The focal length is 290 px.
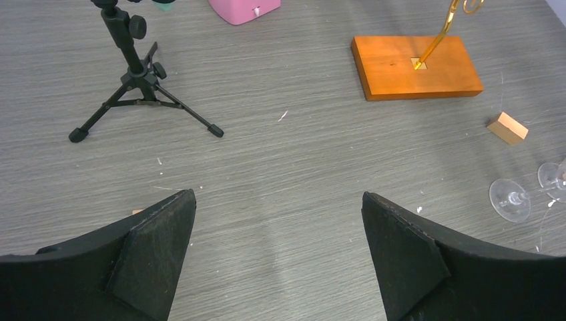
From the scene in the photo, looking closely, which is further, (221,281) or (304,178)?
(304,178)

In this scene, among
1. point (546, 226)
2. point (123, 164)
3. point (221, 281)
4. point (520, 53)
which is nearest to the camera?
point (221, 281)

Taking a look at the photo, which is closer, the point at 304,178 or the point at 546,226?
the point at 304,178

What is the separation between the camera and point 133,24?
0.920 feet

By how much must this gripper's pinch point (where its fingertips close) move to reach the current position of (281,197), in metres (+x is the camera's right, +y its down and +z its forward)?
(0.001, 0.031, 0.241)

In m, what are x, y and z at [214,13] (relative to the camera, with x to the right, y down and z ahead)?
(-0.118, -0.254, 0.494)

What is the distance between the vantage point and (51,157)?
1.200 feet

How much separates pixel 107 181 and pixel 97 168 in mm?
23

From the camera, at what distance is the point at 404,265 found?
3.88 inches

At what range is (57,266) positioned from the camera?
2.29 inches

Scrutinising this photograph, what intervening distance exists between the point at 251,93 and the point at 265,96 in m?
0.02

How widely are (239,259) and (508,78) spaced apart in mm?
584

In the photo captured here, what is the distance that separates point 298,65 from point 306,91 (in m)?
0.05

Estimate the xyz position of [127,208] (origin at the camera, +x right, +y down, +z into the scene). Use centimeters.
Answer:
(-19.4, 5.9, 35.7)

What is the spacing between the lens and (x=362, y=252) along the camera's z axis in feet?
1.24

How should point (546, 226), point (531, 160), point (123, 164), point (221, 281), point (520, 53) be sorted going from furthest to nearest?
point (520, 53) > point (531, 160) > point (546, 226) > point (123, 164) > point (221, 281)

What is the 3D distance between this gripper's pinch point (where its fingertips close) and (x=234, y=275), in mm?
236

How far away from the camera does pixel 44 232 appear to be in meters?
0.33

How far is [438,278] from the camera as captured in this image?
3.02 inches

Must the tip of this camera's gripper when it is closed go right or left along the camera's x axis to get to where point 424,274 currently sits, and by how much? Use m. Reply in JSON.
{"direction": "right", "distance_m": 0.045}

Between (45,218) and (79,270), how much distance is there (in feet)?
1.20

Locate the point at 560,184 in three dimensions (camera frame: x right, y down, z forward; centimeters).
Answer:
(45.3, 3.7, 46.6)

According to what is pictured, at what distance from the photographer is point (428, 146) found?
45.6cm

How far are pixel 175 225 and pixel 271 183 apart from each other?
10.87 inches

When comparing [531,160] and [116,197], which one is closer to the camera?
[116,197]

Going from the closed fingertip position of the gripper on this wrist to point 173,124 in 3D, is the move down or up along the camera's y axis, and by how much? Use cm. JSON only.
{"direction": "up", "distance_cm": 7.0}

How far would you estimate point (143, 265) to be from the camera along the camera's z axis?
9.4 cm
